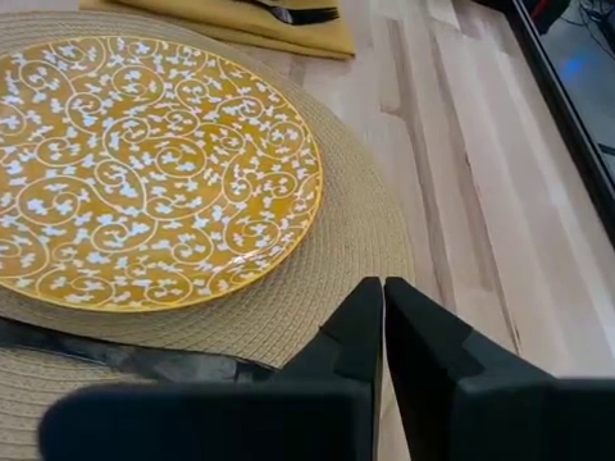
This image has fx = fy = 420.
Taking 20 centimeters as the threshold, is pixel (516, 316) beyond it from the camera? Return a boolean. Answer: true
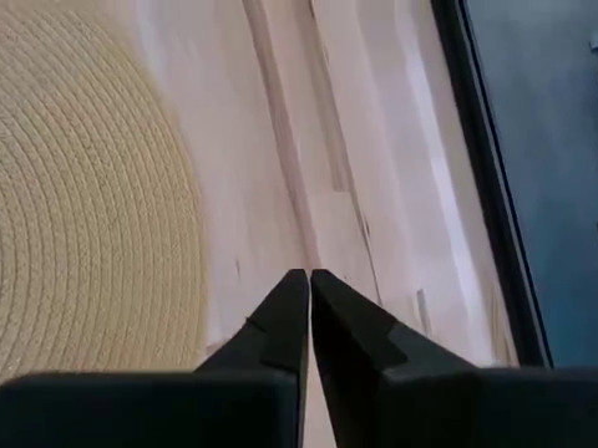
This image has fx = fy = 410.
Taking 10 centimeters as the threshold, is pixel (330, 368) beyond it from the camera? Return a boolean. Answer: false
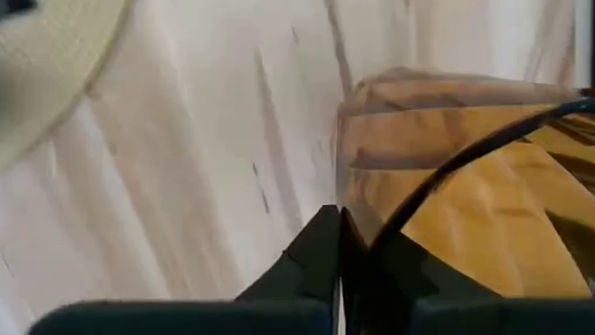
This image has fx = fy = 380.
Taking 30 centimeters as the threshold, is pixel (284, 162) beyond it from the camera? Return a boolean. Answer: false
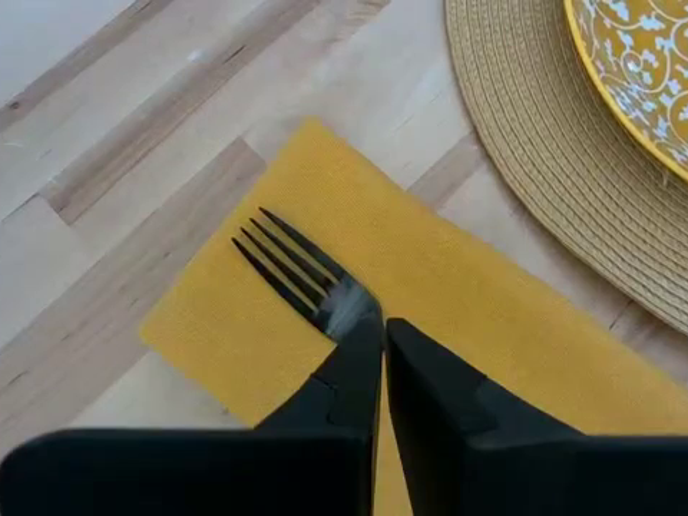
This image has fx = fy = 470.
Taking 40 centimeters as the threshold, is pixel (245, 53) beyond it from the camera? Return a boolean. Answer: false
